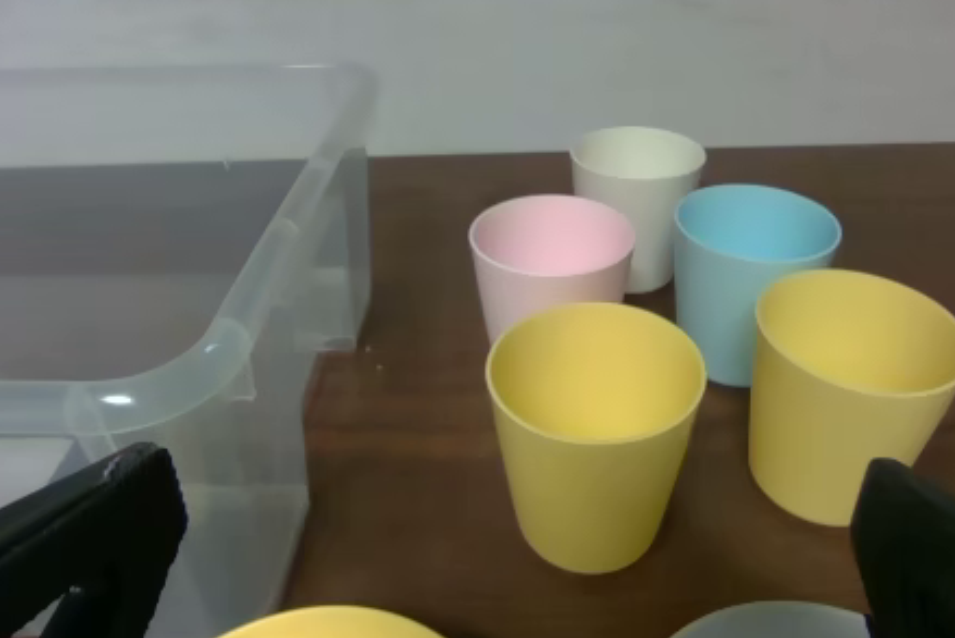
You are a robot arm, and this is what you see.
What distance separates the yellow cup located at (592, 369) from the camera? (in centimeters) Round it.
28 centimeters

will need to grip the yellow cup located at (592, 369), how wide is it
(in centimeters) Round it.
6 centimeters

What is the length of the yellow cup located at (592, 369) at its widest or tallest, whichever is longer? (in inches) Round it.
4 inches

